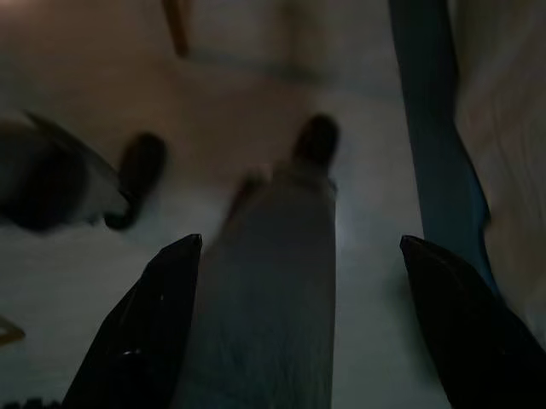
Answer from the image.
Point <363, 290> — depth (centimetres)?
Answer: 60.0
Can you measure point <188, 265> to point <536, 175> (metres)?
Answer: 0.234
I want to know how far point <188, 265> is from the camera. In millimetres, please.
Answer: 96
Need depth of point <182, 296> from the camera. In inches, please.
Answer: 3.6
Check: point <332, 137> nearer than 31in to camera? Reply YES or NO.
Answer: YES.
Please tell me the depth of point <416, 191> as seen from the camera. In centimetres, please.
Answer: 54.3
